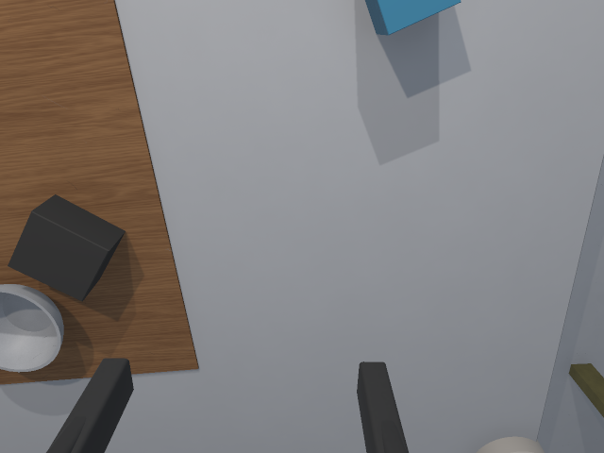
(1) Distance of the spot at (493, 97) from the lens?
Solution: 36.2 cm
(2) Are the camera and the box at (65, 247) separated by more than 64 cm?
Solution: nope
(3) i need the depth for the bowl at (27, 328)
Solution: 43.9 cm
(4) Along the viewing direction, how far away is the spot at (212, 257)?
Solution: 41.7 cm
